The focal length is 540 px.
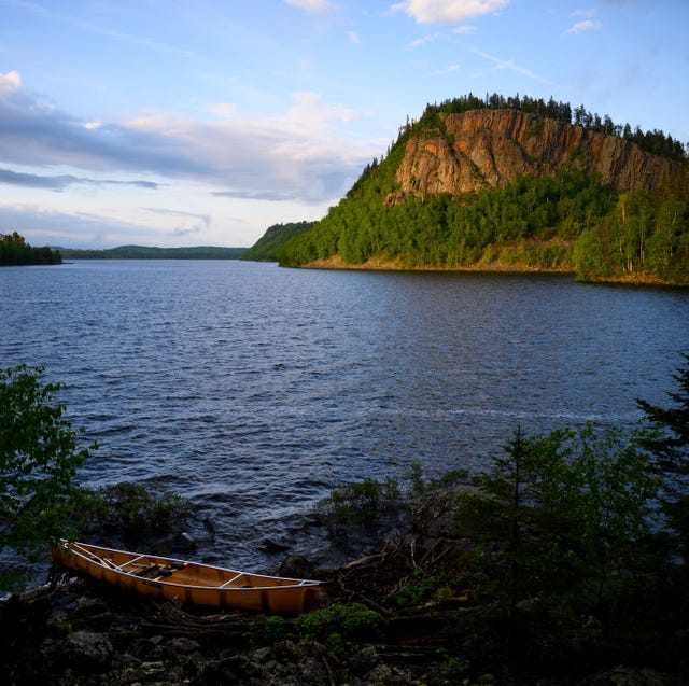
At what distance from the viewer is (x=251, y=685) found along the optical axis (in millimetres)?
10555

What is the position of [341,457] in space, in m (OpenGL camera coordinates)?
(-0.14, -6.11, -28.92)

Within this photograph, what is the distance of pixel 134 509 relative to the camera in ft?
70.3

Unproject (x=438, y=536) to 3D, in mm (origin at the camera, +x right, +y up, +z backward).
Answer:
(3201, -6586, -18359)

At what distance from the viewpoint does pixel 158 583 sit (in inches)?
627

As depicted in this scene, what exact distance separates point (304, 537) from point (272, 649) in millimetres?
9420

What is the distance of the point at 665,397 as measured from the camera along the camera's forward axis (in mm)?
36656

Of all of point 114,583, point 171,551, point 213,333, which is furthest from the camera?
point 213,333

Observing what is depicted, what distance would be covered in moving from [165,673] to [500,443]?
21676 millimetres

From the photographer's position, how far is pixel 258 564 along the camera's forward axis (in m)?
19.2

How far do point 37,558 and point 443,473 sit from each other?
62.0ft

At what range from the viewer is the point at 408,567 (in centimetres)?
1692

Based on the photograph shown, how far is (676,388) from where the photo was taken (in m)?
39.6

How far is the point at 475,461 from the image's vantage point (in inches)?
1062

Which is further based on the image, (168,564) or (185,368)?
(185,368)

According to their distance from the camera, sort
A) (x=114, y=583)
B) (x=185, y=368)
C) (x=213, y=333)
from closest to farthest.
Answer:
(x=114, y=583) < (x=185, y=368) < (x=213, y=333)

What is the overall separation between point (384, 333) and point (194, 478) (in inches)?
1767

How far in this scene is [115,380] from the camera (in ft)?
145

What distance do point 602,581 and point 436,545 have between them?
8032 mm

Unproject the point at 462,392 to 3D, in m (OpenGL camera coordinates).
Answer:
(8.66, -3.64, -39.69)

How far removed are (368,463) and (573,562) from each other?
18163mm

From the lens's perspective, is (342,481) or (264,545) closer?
(264,545)

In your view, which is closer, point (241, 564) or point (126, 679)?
point (126, 679)
